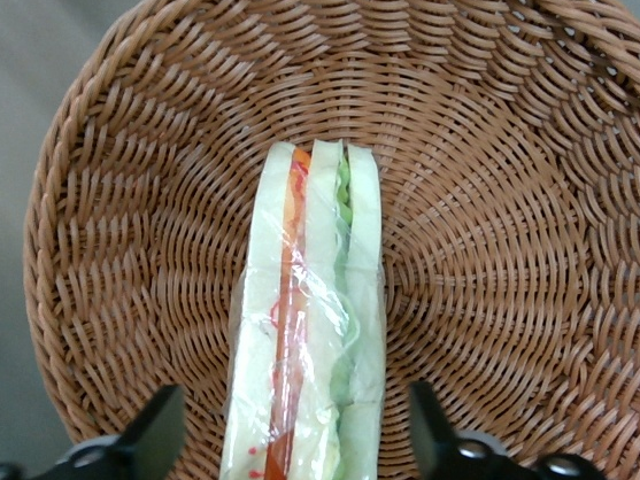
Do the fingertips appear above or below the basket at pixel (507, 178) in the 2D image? below
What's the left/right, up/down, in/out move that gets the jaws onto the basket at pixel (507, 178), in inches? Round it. 4 in to the right / 3 in up / 2 in forward
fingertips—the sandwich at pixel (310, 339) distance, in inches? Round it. 1 in
